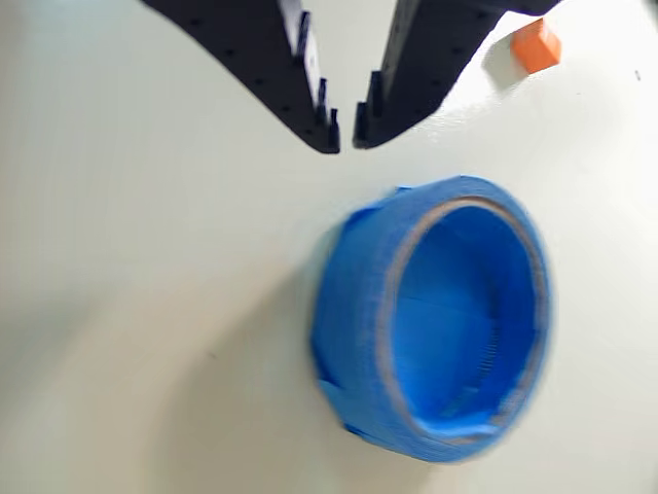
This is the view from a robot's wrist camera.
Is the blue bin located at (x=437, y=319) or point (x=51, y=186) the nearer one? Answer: point (x=51, y=186)
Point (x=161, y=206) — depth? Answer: roughly 15.2 centimeters
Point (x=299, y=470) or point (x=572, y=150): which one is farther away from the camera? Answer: point (x=572, y=150)
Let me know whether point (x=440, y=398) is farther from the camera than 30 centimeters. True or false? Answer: false
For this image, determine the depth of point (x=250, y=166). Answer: roughly 16.1 centimeters
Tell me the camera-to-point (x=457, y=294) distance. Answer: roughly 18.9 centimeters
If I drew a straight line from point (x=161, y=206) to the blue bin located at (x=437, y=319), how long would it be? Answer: roughly 6.6 centimeters
